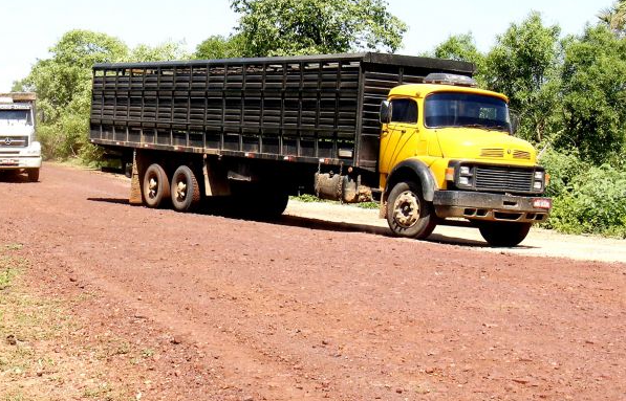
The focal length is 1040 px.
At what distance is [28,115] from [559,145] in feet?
60.3

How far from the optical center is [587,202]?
22026 mm

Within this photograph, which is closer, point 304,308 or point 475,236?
point 304,308

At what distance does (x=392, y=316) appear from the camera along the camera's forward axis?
973cm

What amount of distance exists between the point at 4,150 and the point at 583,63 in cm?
2002

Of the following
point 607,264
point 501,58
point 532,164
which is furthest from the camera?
point 501,58

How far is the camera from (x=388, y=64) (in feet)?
62.1

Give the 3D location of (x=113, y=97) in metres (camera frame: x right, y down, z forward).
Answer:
(-4.91, -2.53, 25.38)

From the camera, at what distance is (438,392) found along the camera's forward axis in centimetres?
718

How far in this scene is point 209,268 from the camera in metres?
12.8

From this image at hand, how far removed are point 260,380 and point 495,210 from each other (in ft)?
34.1

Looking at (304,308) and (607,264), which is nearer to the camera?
(304,308)

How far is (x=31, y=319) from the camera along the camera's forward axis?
982cm

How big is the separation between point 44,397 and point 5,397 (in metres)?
0.28

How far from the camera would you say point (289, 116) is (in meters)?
19.8

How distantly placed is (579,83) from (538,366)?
30027 millimetres

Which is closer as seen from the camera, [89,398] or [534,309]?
[89,398]

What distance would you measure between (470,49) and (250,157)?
71.7 ft

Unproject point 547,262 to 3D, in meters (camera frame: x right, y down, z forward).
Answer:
(3.19, 0.84, 14.28)

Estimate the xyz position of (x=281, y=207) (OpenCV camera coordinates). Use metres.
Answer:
(-0.71, 0.16, 23.21)

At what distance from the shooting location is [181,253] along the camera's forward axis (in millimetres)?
14133

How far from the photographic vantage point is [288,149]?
65.1ft

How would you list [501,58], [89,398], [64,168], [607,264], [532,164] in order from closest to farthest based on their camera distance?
[89,398] → [607,264] → [532,164] → [501,58] → [64,168]
